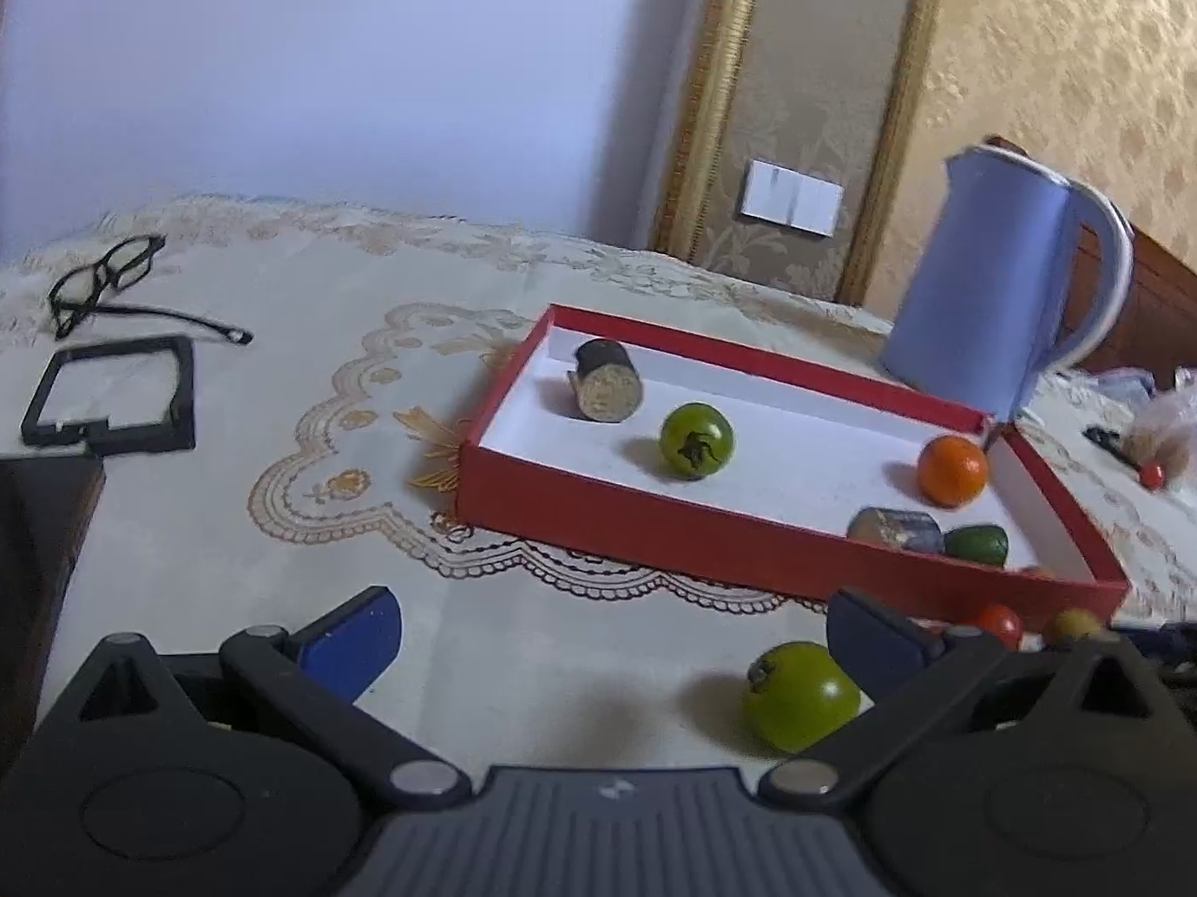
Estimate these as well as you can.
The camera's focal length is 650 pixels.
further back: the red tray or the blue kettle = the blue kettle
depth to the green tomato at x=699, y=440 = 11in
